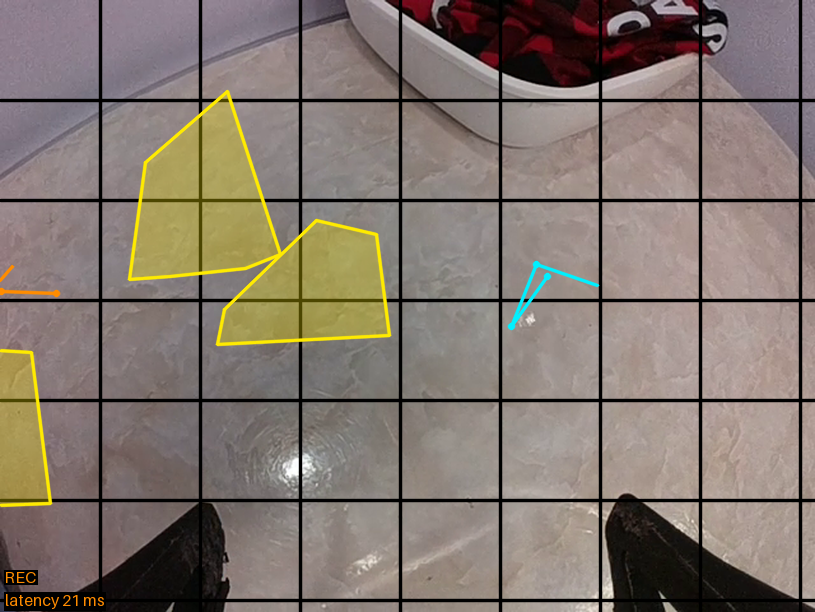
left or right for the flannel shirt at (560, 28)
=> Right.
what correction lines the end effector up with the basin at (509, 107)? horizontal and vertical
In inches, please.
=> 2.5 in right, then 3.4 in up.
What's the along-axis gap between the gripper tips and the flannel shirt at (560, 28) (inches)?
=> 11.8 in.
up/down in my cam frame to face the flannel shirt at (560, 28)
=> Up.
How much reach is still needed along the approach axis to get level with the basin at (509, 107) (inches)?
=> 8.9 in.
